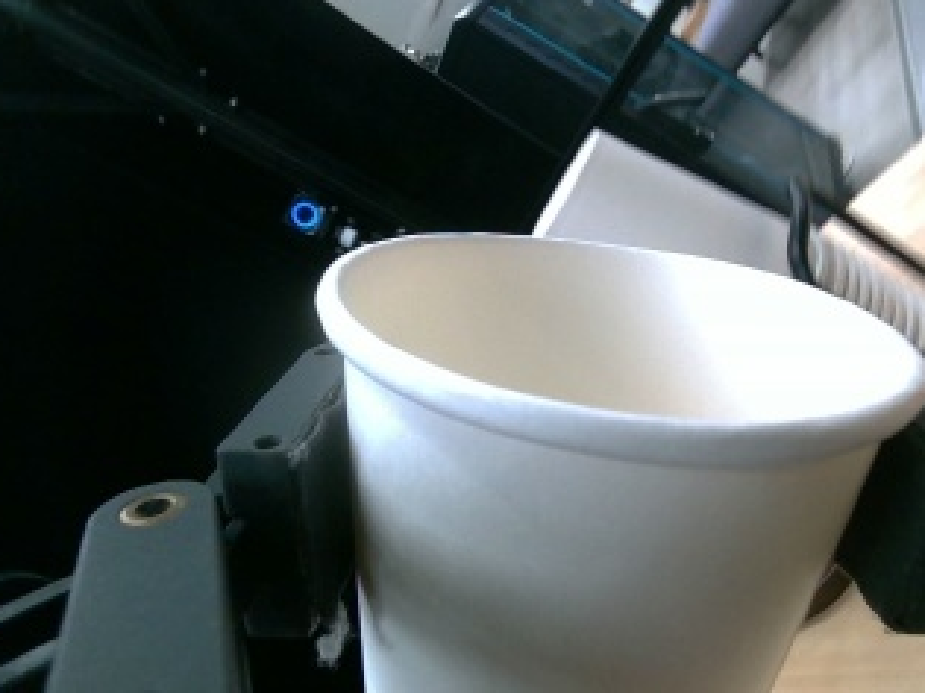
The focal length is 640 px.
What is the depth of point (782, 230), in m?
0.219
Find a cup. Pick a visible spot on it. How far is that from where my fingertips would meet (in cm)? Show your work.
Where the fingertips would meet: at (579, 389), depth ≈ 11.2 cm
Cup: at (568, 362), depth ≈ 10.6 cm
Ahead = object depth − fingertip depth = 10.6 − 11.2 = -0.6 cm
Right of the fingertips ≈ -0.2 cm
Down from the fingertips ≈ -0.5 cm
Distance = √(ahead² + right² + down²) = √((-0.6)² + (-0.2)² + (-0.5)²) = 0.8 cm
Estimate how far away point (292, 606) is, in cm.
6.9
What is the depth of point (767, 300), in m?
0.096
